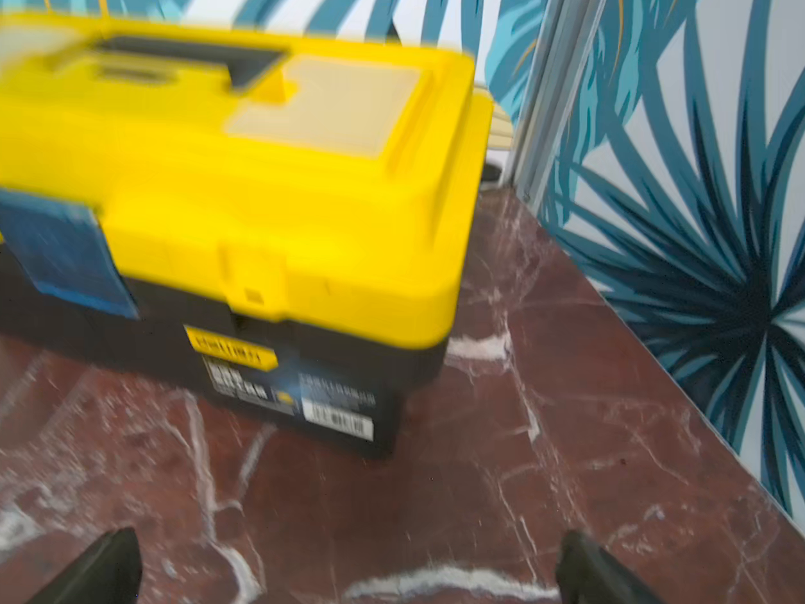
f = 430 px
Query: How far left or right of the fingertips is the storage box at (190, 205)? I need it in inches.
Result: Probably 2.4 in left.
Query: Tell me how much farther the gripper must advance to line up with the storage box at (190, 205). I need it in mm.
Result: 106 mm or so.
